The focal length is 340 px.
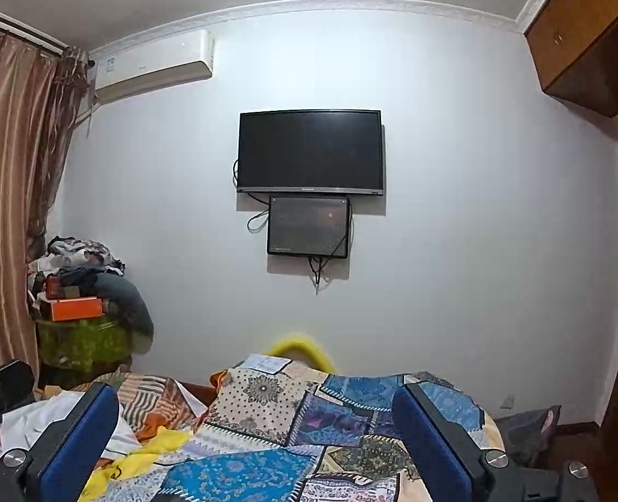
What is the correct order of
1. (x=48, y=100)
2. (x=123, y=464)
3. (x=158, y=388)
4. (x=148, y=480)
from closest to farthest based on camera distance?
(x=148, y=480)
(x=123, y=464)
(x=158, y=388)
(x=48, y=100)

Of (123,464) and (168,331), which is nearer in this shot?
(123,464)

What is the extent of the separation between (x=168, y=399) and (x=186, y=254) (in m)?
0.91

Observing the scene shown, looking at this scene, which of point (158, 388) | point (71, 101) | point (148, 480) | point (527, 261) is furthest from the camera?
point (71, 101)

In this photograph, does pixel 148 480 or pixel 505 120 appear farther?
pixel 505 120

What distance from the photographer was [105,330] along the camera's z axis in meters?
1.54

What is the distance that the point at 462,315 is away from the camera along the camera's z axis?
1598mm

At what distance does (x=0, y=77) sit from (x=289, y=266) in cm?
215.9

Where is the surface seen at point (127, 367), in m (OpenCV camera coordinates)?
(-1.084, 0.691, 1.732)

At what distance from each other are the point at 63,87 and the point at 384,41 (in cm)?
214.4

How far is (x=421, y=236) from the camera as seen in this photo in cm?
163.4

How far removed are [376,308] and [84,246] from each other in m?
1.64

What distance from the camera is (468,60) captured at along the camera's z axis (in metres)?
1.60

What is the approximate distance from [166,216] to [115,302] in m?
0.57

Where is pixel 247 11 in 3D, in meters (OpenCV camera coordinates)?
(-0.309, -1.571, 1.764)

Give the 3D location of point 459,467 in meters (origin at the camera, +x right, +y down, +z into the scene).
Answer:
(0.044, 0.055, 0.070)

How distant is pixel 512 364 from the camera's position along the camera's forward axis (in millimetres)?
1550

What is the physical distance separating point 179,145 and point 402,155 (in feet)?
4.07

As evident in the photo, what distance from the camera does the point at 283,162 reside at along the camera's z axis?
1660 millimetres

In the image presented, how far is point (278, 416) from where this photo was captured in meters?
0.78

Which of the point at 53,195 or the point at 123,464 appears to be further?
the point at 53,195

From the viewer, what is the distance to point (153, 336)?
1.82m

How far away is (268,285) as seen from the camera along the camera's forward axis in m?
1.74
